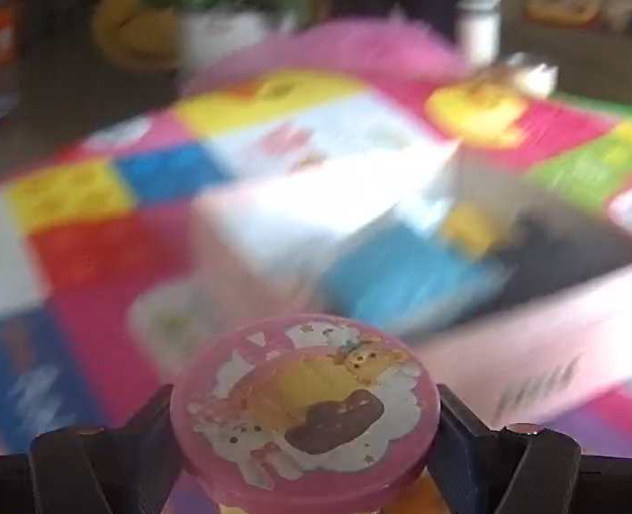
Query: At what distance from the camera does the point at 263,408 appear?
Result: approximately 0.120 m
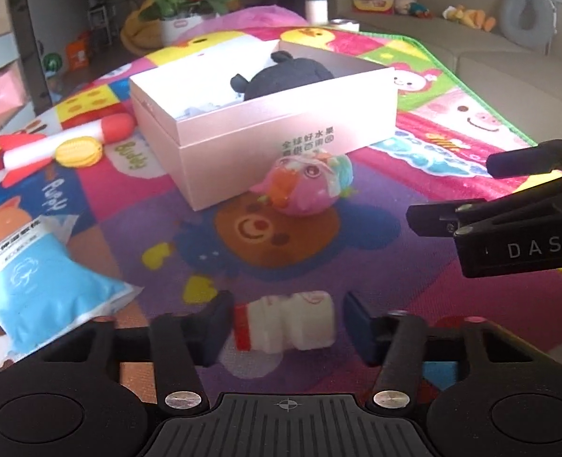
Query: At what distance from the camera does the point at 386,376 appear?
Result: approximately 0.070 m
